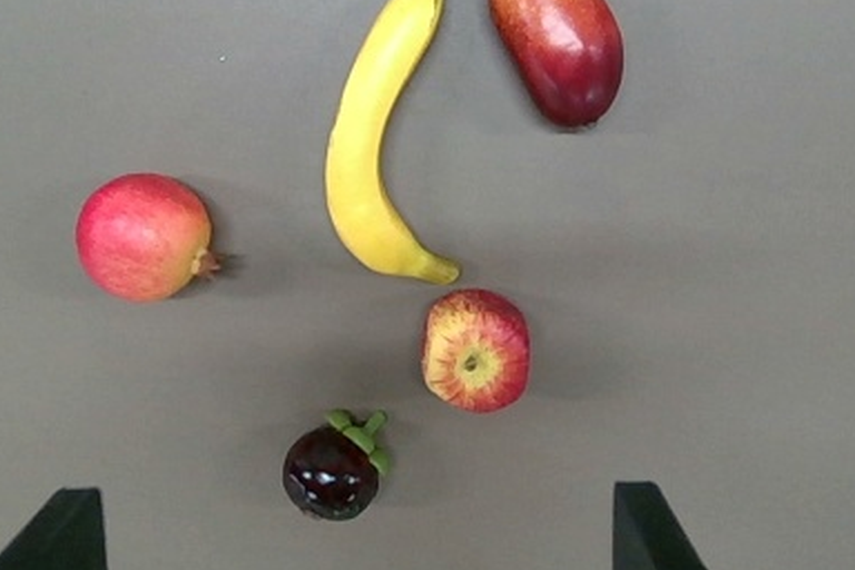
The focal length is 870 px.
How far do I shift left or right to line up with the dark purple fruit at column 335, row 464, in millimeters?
My estimate is 42 mm left.

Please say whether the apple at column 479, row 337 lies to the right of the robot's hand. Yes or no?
Yes

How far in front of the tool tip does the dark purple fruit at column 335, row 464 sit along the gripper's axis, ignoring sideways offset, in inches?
Roughly 14.0 in.

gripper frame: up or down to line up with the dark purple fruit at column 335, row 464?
Go down.

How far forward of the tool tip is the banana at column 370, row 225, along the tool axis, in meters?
The banana at column 370, row 225 is 0.364 m ahead.

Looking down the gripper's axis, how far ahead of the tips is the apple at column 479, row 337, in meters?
0.334 m in the pointing direction.

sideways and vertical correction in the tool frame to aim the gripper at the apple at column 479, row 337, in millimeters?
Shift 45 mm right and 59 mm down.

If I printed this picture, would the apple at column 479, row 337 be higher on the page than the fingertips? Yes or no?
Yes.

